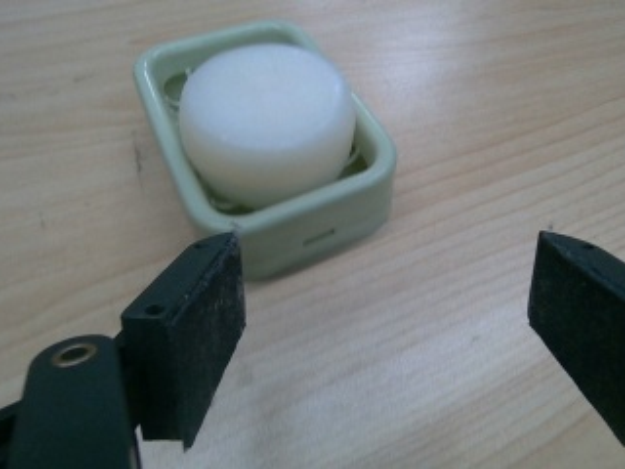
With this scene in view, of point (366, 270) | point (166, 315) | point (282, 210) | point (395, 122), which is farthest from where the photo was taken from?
point (395, 122)

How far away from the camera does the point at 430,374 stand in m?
0.150

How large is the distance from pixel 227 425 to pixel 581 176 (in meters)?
0.195

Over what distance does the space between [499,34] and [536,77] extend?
0.046 meters

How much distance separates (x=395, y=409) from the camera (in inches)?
5.64

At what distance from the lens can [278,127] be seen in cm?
14.9

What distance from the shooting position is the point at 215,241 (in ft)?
0.317

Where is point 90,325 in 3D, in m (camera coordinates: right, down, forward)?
(-0.082, 0.034, 0.163)

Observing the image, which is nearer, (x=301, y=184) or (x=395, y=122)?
(x=301, y=184)

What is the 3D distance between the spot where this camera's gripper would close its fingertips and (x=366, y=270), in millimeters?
62

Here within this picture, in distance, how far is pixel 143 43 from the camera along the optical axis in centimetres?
26.4

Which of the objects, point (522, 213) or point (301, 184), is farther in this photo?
point (522, 213)

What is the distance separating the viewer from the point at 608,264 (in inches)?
3.06

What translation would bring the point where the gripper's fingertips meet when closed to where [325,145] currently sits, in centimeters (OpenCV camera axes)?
(-1.3, -3.9, 3.9)

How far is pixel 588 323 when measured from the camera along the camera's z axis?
0.252 ft

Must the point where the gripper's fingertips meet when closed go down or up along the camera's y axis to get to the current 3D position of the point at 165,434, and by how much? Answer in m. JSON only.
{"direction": "down", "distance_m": 0.026}

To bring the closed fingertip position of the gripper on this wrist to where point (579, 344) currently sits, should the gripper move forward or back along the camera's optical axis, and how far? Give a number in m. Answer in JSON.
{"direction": "back", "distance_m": 0.032}

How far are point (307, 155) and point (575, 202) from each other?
13.4 cm

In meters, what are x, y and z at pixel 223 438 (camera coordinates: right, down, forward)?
(-0.029, 0.067, 0.140)

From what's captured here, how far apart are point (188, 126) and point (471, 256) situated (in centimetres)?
12.4

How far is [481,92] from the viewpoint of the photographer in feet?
0.776

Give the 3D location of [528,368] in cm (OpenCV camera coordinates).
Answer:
(7.9, 4.9, 14.9)

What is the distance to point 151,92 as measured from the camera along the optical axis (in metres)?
0.189

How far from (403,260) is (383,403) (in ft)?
0.191

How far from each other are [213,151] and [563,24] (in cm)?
26.7

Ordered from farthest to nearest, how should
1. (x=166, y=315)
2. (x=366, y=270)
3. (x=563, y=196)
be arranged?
(x=563, y=196) > (x=366, y=270) > (x=166, y=315)
